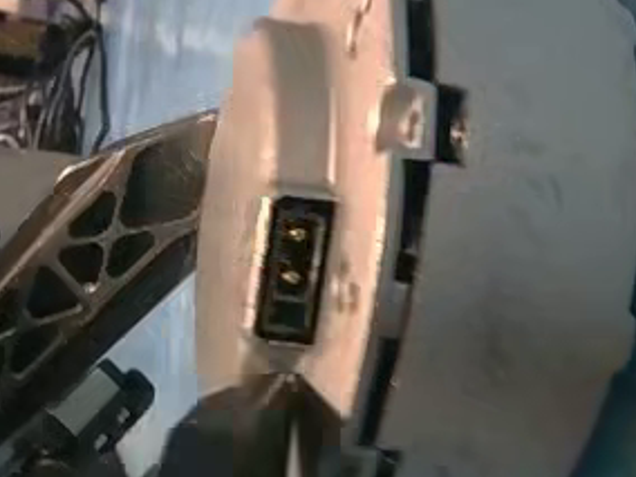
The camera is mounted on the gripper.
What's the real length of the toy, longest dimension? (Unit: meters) Not found.
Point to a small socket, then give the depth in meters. x=292, y=272, 0.100 metres
